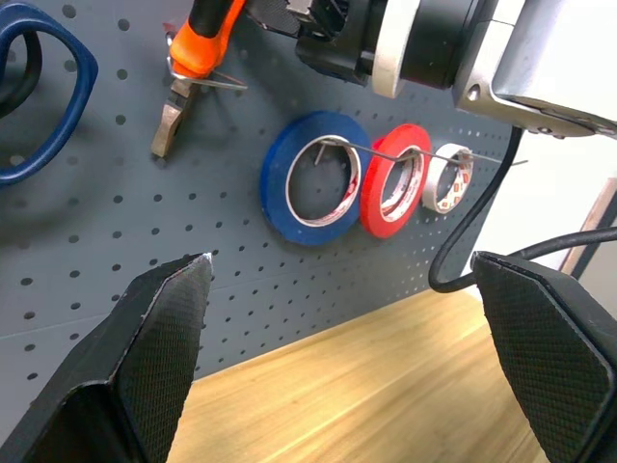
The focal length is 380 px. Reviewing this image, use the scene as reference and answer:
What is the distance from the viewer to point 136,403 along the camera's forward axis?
0.062 meters

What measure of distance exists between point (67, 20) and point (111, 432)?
7.47 inches

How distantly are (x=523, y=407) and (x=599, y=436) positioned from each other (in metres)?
0.019

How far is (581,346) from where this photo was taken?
0.063 m

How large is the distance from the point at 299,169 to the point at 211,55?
0.417 feet

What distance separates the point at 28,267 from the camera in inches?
8.30

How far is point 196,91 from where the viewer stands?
0.726ft

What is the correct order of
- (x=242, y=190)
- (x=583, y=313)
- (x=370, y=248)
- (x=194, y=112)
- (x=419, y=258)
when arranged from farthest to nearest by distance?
(x=419, y=258) → (x=370, y=248) → (x=242, y=190) → (x=194, y=112) → (x=583, y=313)

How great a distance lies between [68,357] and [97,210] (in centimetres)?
18.4

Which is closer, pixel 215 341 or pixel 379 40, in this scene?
pixel 379 40

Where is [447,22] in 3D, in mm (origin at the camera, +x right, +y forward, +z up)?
(54, 148, 83)

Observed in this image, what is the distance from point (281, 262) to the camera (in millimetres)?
345

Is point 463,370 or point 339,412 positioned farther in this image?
point 463,370

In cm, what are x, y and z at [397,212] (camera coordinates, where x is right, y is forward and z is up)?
(9.7, 42.3, 2.2)

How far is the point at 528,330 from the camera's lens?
7.8 centimetres

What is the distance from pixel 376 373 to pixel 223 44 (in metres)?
0.346

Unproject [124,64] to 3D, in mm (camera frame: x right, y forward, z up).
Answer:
(-96, 195, 87)

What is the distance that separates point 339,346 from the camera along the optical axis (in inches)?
16.83

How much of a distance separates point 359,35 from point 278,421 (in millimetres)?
301

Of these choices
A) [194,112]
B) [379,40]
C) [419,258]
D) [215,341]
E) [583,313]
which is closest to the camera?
[583,313]

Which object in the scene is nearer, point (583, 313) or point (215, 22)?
point (583, 313)

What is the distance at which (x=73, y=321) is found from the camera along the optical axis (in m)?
0.242

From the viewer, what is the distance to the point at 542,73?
0.126m
